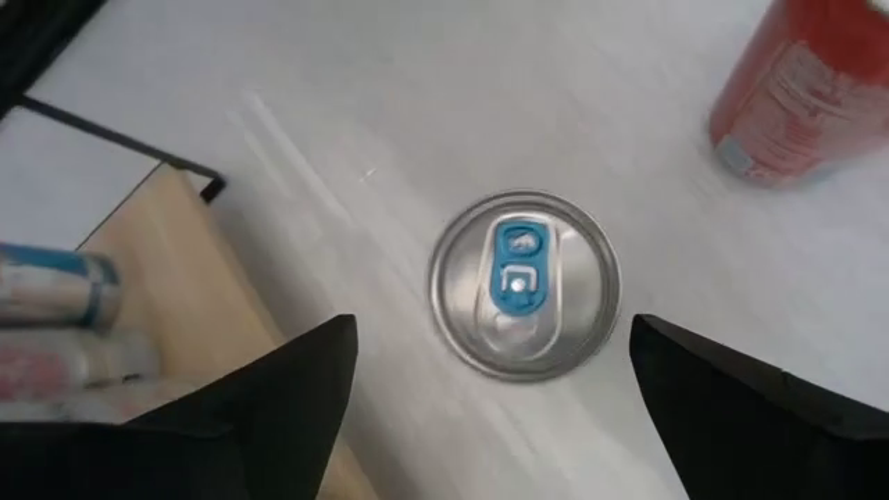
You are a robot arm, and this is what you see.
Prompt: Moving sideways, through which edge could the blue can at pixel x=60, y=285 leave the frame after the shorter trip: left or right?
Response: left

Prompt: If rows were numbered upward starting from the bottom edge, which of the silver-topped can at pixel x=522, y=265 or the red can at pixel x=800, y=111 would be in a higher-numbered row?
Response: the red can

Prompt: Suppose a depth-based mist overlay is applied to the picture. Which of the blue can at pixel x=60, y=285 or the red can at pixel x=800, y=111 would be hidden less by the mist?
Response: the red can

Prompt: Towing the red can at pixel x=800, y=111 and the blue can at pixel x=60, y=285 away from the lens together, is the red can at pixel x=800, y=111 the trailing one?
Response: yes

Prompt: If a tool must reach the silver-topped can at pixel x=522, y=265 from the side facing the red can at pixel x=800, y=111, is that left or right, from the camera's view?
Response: right

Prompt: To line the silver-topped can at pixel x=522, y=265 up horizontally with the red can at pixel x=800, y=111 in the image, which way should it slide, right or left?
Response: right

